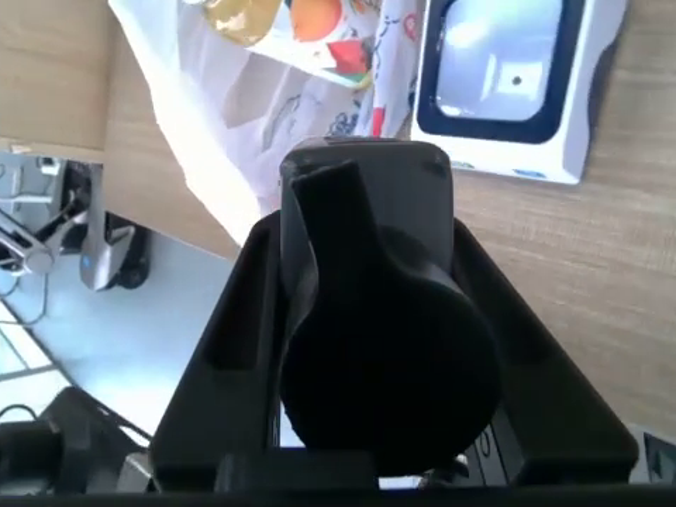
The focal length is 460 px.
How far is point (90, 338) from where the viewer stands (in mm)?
2388

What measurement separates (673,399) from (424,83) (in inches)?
9.02

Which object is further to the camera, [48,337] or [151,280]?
[48,337]

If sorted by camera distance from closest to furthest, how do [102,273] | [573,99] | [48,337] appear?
[573,99] → [102,273] → [48,337]

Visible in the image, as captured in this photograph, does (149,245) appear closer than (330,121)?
No

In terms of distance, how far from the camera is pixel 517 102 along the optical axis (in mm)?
254

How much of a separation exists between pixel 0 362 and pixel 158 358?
5.109 feet

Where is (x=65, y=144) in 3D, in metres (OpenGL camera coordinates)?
(-0.411, 0.165, -0.672)

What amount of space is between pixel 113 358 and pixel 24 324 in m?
1.229

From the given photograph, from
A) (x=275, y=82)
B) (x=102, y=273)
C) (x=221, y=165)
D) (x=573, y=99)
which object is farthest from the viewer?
(x=102, y=273)

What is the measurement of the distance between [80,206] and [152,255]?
35.5 centimetres

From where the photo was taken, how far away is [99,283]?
1.805 m

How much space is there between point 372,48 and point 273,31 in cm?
9.3

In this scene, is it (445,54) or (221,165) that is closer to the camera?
(445,54)

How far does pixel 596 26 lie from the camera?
23.6cm

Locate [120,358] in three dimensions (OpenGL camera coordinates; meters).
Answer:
(-1.062, -0.512, -2.193)

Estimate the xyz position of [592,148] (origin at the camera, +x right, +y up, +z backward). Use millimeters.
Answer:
(153, 64, -285)

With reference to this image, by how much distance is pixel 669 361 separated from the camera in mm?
264

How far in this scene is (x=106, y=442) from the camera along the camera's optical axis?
0.515 meters

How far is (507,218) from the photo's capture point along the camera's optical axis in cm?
31.6

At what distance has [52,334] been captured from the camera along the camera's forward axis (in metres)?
2.712

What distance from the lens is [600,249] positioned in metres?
0.283
